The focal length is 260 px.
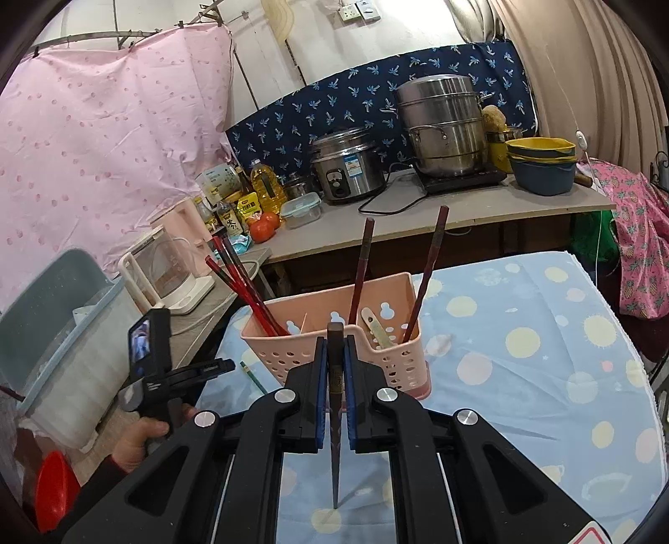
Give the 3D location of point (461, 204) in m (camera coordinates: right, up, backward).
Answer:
(0.342, 0.211, -0.630)

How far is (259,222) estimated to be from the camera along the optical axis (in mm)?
878

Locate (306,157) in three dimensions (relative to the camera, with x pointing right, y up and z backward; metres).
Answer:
(-0.145, 0.600, -1.149)

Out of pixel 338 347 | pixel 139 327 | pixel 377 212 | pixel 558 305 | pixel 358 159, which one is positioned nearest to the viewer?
pixel 338 347

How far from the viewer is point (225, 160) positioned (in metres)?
1.172

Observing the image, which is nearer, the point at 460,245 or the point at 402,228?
the point at 402,228

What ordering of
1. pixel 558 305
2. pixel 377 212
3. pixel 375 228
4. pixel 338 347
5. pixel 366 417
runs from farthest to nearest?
1. pixel 377 212
2. pixel 375 228
3. pixel 558 305
4. pixel 338 347
5. pixel 366 417

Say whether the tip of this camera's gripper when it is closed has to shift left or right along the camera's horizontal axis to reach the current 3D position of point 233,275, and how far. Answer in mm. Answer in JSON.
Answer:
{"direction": "left", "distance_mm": 121}

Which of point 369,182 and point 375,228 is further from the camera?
point 369,182

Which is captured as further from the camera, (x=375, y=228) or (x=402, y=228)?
(x=375, y=228)

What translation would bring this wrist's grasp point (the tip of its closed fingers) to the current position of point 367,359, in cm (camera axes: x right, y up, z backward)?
(2.9, -3.9, -11.6)

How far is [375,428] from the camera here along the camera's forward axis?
68mm

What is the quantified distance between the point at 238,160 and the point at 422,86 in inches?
39.72

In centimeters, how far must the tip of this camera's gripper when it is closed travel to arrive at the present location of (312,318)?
18.0

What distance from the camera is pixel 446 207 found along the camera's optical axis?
0.714 feet

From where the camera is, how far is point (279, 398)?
0.250ft

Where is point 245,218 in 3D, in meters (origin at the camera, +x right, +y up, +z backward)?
(-0.380, 0.262, -1.017)

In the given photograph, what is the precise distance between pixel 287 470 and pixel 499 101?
127.2cm

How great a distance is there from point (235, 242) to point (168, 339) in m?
0.708

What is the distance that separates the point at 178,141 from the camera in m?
0.846

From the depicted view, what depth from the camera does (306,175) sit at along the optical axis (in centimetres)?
118.5

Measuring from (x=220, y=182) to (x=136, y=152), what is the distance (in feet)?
1.573

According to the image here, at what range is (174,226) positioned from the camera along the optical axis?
64.2 cm

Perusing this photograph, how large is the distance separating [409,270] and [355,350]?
2.350 ft

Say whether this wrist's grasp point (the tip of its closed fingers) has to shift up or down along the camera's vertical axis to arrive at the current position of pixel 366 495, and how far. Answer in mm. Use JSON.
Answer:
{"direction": "down", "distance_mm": 188}

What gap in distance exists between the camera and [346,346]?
114mm
